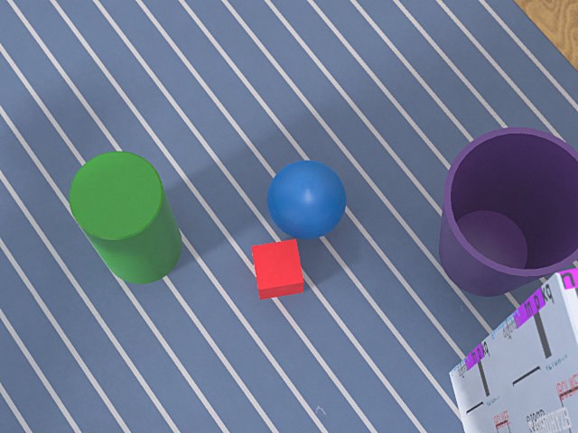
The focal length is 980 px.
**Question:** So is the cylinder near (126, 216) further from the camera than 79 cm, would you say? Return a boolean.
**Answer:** False

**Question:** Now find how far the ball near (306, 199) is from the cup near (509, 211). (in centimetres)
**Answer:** Around 10.8 cm

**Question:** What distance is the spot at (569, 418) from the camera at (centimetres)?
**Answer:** Around 30.6 cm

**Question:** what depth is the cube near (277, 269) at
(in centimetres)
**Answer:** Around 47.6 cm

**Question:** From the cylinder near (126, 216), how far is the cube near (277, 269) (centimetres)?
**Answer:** Around 8.9 cm

